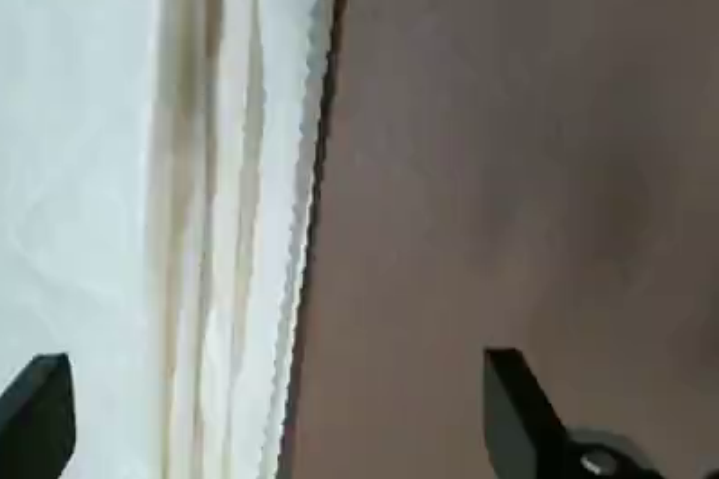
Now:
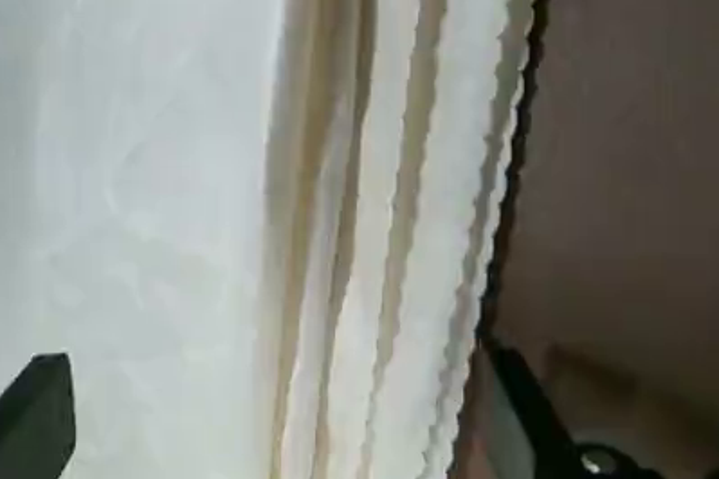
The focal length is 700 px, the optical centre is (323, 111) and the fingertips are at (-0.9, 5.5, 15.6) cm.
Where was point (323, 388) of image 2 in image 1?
[196, 387]
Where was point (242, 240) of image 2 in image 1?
[130, 280]
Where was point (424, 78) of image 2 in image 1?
[251, 181]
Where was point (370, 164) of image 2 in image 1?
[219, 234]
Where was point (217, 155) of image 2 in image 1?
[105, 217]
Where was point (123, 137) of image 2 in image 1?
[23, 193]
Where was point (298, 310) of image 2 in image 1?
[175, 333]
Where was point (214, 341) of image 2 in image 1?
[113, 353]
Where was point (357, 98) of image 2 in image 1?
[207, 187]
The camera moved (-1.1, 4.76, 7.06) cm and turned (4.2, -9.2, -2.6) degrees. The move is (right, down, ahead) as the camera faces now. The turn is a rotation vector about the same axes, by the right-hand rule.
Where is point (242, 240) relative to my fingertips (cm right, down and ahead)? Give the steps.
In image 1: (130, 280)
Lens distortion: small
Corrected for the turn = (130, 280) rotated by (-4.2, 9.2, 2.6) degrees = (236, 323)
Parallax in y = 323 − 240 = 83 px
Pixels from centre = 323 − 111 = 212 px
Depth = (focal length × move down − pixels from centre × move ahead) ÷ parallax = (700 × 4.76 − 212 × 7.06) ÷ 83 = (3332 − 1496.72) ÷ 83 = 1835.28 ÷ 83 = 22.1 cm
Right of the camera = (x − centre x) × depth ÷ focal length = (242 − 323) × 22.1 ÷ 700 = -2.6 cm
Down from the camera = (y − centre y) × depth ÷ focal length = (240 − 111) × 22.1 ÷ 700 = 4.1 cm
From the fingertips = (right, down, depth) − fingertips = (-2.6, 4.1, 22.1) − (-0.9, 5.5, 15.6) = (-1.7, -1.4, 6.5) cm
If I closed now, would that point be between the fingertips? no
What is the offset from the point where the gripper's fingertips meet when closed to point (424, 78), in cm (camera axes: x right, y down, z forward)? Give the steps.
In image 1: (251, 181)
Lens distortion: small
Corrected for the turn = (251, 181) rotated by (-4.2, 9.2, 2.6) degrees = (359, 232)
Parallax in y = 232 − 78 = 154 px
Pixels from centre = 232 − 111 = 121 px
Depth = (focal length × move down − pixels from centre × move ahead) ÷ parallax = (700 × 4.76 − 121 × 7.06) ÷ 154 = (3332 − 854.26) ÷ 154 = 2477.74 ÷ 154 = 16.1 cm
Right of the camera = (x − centre x) × depth ÷ focal length = (424 − 323) × 16.1 ÷ 700 = 2.3 cm
Down from the camera = (y − centre y) × depth ÷ focal length = (78 − 111) × 16.1 ÷ 700 = -0.8 cm
From the fingertips = (right, down, depth) − fingertips = (2.3, -0.8, 16.1) − (-0.9, 5.5, 15.6) = (3.2, -6.3, 0.5) cm
If I closed now, would that point be between the fingertips? no
